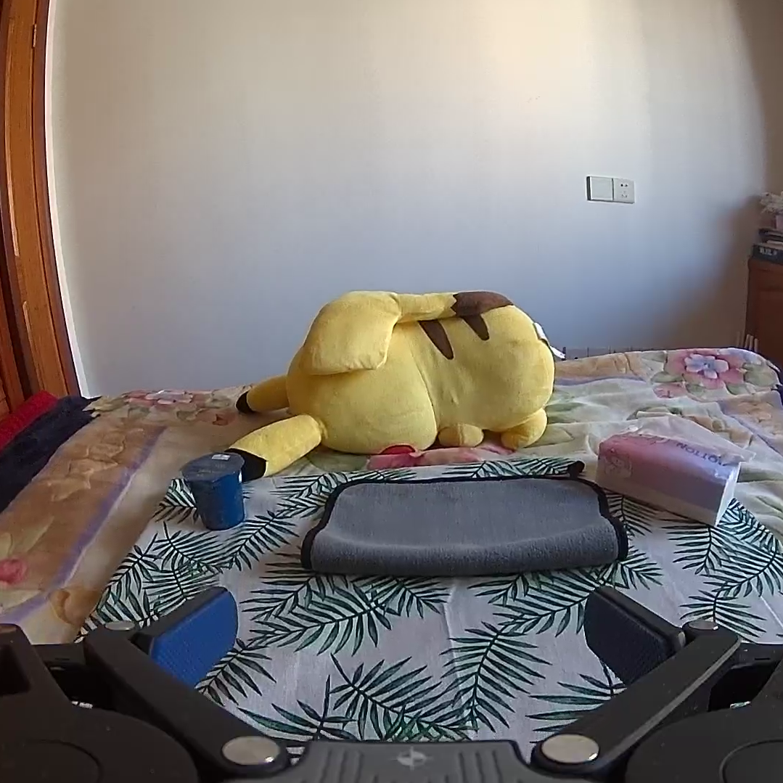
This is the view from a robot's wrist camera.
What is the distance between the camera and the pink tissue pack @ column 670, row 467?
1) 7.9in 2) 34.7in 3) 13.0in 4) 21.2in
4
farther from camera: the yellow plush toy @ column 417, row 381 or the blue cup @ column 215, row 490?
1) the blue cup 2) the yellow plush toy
2
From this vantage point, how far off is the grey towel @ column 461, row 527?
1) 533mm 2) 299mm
1
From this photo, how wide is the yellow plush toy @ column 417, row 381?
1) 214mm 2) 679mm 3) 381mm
1
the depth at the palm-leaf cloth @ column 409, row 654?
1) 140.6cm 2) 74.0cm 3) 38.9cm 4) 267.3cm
3
